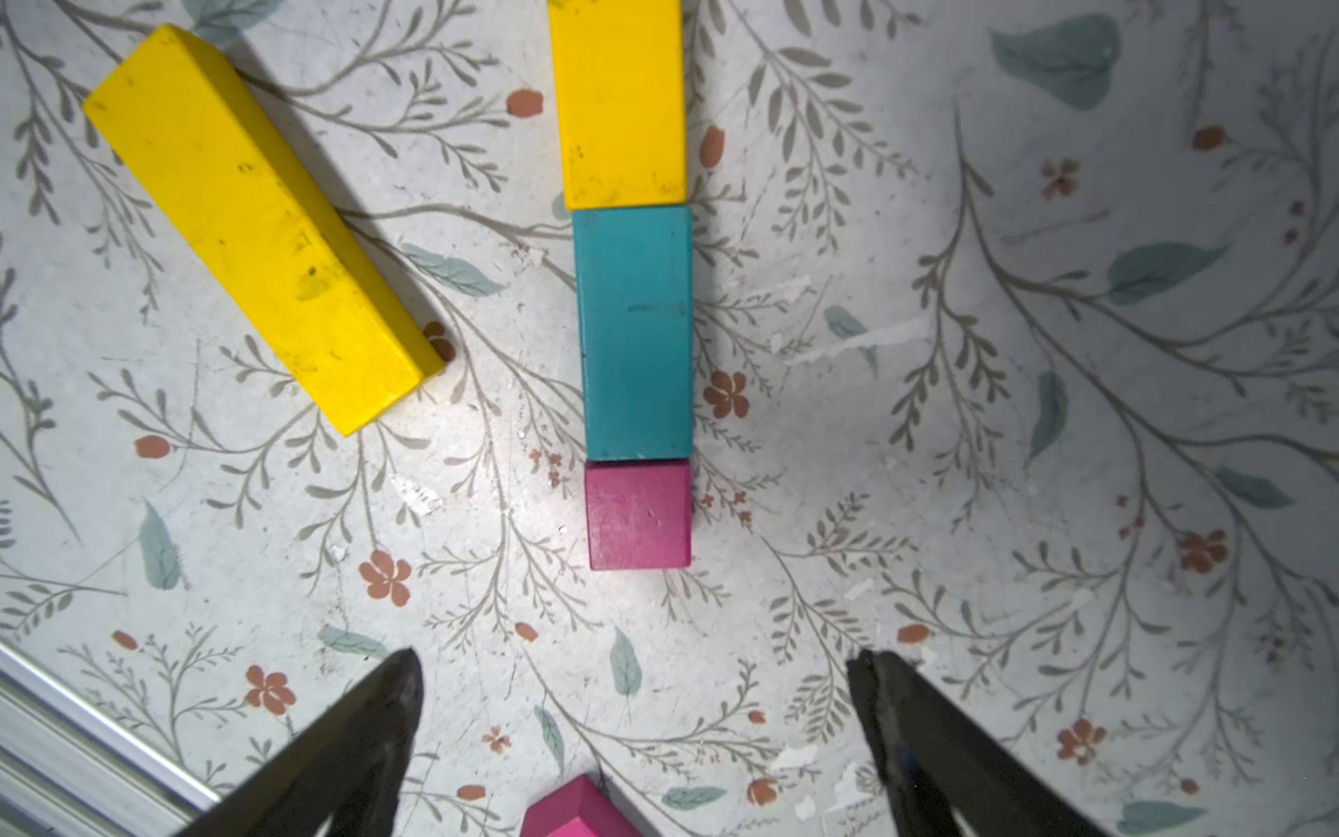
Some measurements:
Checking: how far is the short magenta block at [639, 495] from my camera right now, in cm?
13.0
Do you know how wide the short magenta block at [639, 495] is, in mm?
29
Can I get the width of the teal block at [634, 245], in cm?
2.8
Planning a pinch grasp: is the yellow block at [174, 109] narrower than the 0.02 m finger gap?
No.
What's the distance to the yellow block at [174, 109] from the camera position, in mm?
107
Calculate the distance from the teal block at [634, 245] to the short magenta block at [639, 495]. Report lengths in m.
0.061
